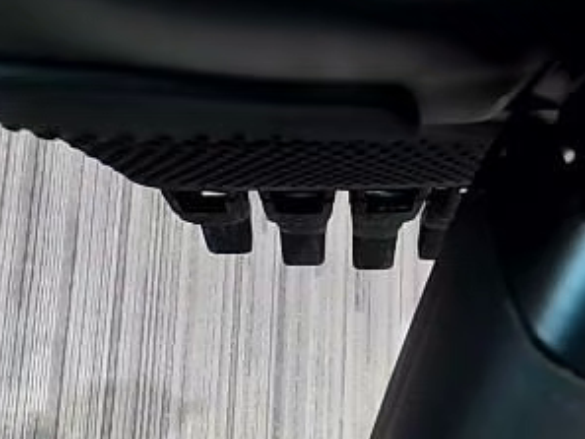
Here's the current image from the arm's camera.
**Question:** Find the depth of the point at 54,170.
**Answer:** ~656 mm.

**Question:** Tell me how far it is between the point at 77,134 and the point at 54,170.
**Answer:** ~621 mm.

**Question:** From this vantage point, how far off is the point at 28,32?
**Answer:** ~59 mm.

**Question:** what is distance of the point at 77,134 to the camera
**Answer:** ~75 mm.

**Question:** Please determine how far apart the point at 288,77 and the point at 28,32 are.
**Answer:** ~23 mm.

**Question:** Is the point at 288,77 set back farther from the camera than the point at 32,168? True or false?
**Answer:** False.

**Question:** I want the one farther from the camera, the point at 282,213 or the point at 105,32.
**Answer:** The point at 282,213.

